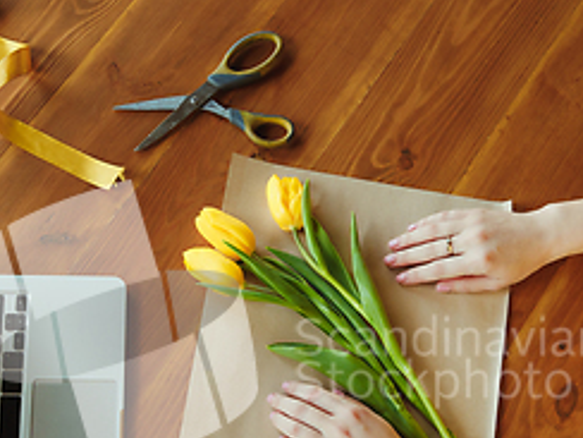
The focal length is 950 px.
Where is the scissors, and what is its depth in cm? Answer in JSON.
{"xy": [223, 84], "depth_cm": 97.3}
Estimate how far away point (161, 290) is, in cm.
92.7
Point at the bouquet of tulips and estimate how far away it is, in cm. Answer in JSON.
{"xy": [333, 317], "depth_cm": 91.4}
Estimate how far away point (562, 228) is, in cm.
93.5
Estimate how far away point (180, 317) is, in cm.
92.2
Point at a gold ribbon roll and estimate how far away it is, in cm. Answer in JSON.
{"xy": [13, 61], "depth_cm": 95.8}
